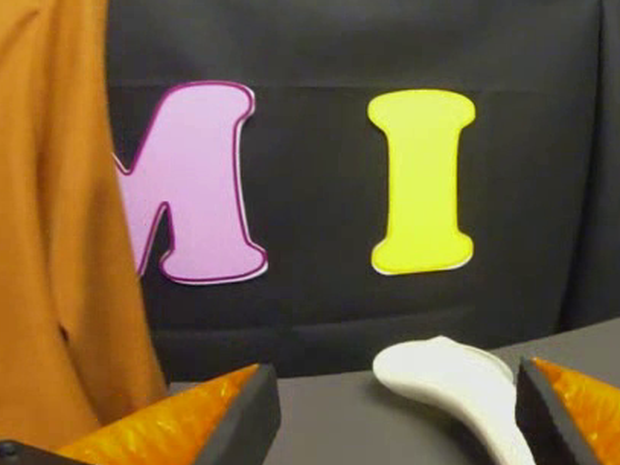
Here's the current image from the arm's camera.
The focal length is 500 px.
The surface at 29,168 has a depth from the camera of 24 cm.
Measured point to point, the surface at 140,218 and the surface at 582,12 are 88 cm apart.
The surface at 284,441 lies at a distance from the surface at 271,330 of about 46 cm.
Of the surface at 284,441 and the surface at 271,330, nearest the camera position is the surface at 284,441.
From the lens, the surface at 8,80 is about 23 cm away.
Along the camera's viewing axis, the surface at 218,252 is 73 cm out.
